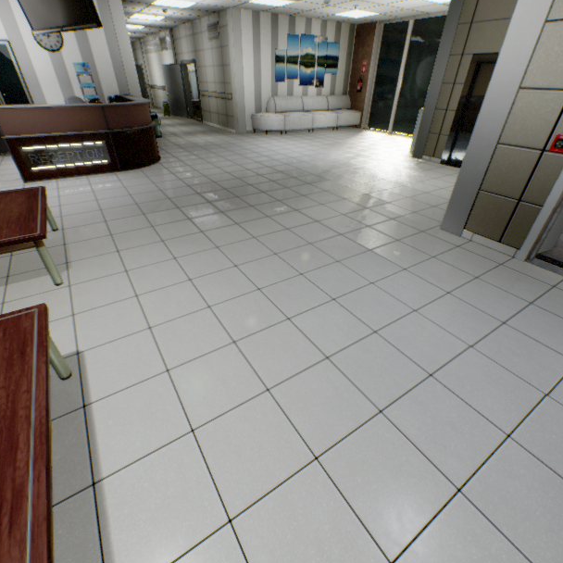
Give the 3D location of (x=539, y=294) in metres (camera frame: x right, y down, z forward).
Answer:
(2.46, 0.13, 2.82)

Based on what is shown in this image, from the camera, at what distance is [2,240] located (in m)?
2.43

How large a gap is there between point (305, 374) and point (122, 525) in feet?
3.96

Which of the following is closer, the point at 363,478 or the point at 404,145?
the point at 363,478

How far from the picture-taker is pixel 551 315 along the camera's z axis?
2.57 m

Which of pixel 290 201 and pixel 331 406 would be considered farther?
pixel 290 201

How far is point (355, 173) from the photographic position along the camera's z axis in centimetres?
637

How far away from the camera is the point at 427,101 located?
7035 mm

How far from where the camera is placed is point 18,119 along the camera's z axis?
197 inches

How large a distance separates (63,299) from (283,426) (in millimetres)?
2286

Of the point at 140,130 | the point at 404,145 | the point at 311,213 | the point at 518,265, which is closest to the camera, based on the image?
the point at 518,265

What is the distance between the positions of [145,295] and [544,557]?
9.76 feet

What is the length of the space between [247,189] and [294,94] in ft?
25.2

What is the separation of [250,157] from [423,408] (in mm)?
7045

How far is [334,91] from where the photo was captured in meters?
11.7

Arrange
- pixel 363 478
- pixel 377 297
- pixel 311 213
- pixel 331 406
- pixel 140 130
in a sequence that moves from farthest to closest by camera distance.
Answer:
pixel 140 130
pixel 311 213
pixel 377 297
pixel 331 406
pixel 363 478

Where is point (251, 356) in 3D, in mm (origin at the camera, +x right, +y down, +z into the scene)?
(-218, 547, 2140)

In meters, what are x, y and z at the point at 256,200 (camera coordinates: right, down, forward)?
(-0.42, -1.33, 4.88)

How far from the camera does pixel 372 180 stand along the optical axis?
5.98 m

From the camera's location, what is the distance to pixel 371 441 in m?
1.65

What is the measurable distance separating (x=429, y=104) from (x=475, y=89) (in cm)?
96

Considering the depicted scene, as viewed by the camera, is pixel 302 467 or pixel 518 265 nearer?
pixel 302 467

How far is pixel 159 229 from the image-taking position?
12.8 ft
